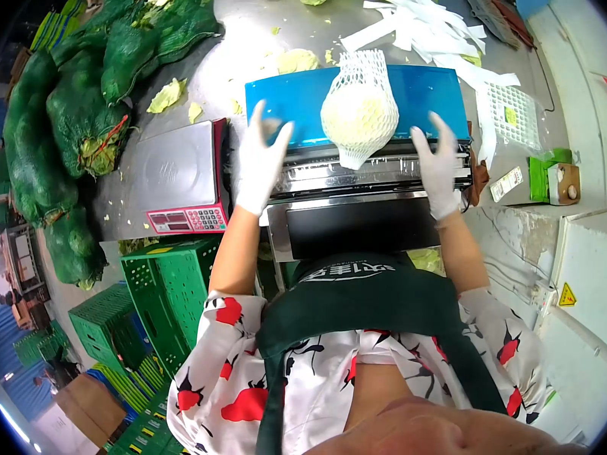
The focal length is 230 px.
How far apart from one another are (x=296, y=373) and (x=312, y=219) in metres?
0.390

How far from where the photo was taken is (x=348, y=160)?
1.304 feet

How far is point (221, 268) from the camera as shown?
368mm

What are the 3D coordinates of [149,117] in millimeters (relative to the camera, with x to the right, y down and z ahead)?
(-558, -393, 639)

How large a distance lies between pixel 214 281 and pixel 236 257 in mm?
66

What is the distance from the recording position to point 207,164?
538 millimetres

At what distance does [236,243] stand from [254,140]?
16.6cm

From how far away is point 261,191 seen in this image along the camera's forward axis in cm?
35.7

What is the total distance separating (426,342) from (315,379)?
0.113 m

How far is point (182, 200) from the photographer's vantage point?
1.852 ft

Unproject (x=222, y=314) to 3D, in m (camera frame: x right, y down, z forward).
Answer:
(-0.106, 0.113, 0.276)

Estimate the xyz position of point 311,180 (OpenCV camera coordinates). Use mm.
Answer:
(20, -121, 590)

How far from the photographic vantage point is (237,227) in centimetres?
36.9

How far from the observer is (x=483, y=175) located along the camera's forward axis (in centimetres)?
50.3

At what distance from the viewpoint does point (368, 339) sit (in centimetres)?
20.0

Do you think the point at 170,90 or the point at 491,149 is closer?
the point at 491,149

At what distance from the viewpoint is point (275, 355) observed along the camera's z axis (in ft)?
0.699

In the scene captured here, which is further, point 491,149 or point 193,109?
point 193,109

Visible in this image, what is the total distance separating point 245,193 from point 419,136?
290mm

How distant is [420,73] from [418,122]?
118mm
